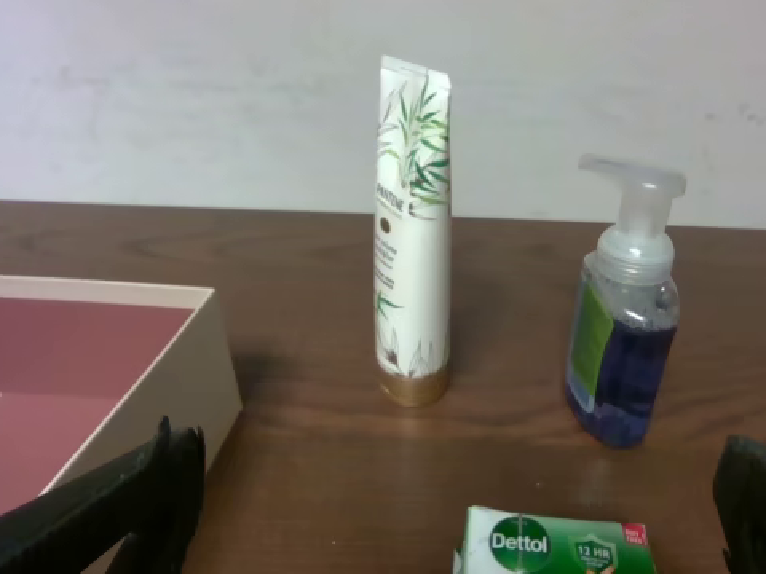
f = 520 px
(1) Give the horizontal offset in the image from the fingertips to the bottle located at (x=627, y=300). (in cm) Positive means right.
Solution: 9.1
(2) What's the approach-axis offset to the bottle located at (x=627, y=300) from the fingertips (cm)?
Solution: 18.0
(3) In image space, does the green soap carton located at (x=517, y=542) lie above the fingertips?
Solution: no
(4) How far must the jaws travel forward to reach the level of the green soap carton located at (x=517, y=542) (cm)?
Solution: 9.0
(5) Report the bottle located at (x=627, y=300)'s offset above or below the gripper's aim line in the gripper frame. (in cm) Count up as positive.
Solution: -5.3
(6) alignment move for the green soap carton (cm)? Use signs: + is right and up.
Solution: 2.6, -13.0
